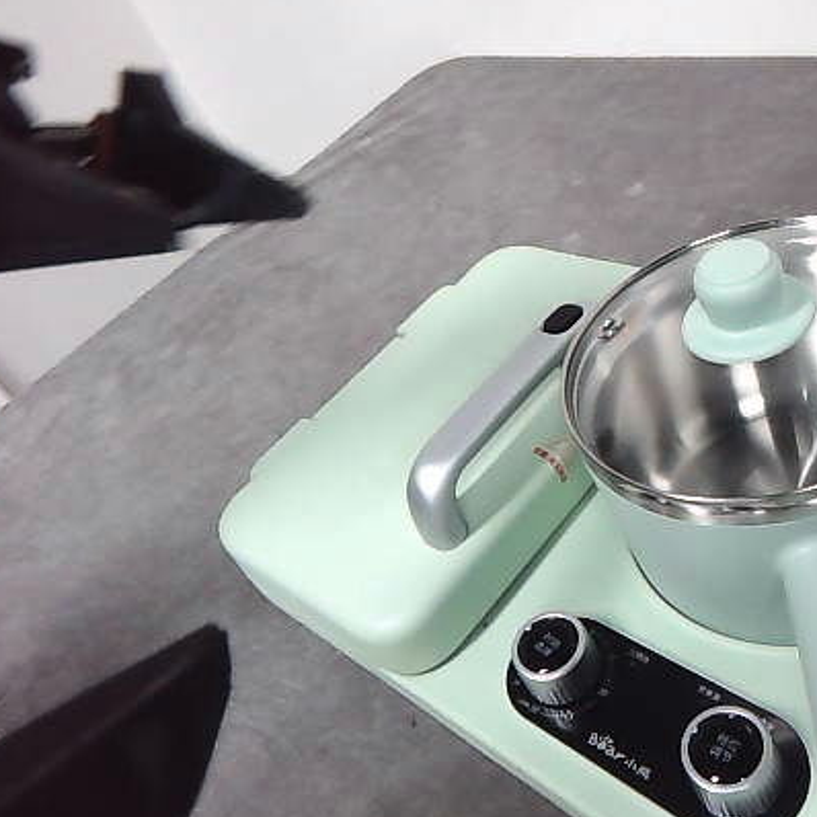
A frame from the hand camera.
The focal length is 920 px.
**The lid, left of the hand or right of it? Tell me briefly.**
Measured against the claw, the lid lies right.

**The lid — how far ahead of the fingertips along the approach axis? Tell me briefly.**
The axial distance from the jaws to the lid is 24.2 cm.

